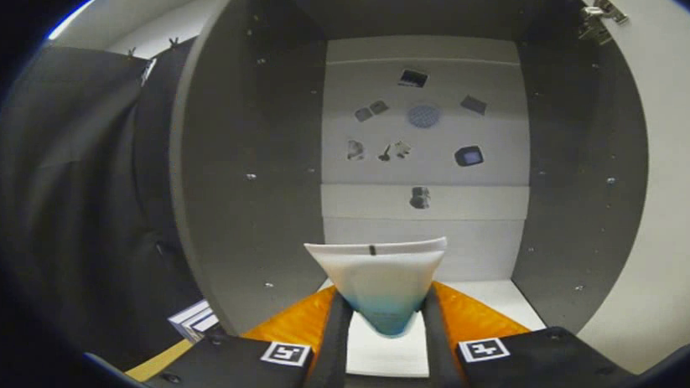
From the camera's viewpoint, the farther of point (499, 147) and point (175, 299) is point (175, 299).
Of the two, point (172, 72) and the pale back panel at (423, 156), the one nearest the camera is the pale back panel at (423, 156).
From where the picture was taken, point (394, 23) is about 369 mm away.
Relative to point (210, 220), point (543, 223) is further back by 102 mm.
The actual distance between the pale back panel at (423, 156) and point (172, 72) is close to 1066 mm.
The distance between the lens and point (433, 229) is 453 mm.
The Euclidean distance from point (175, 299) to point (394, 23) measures 1174 mm.
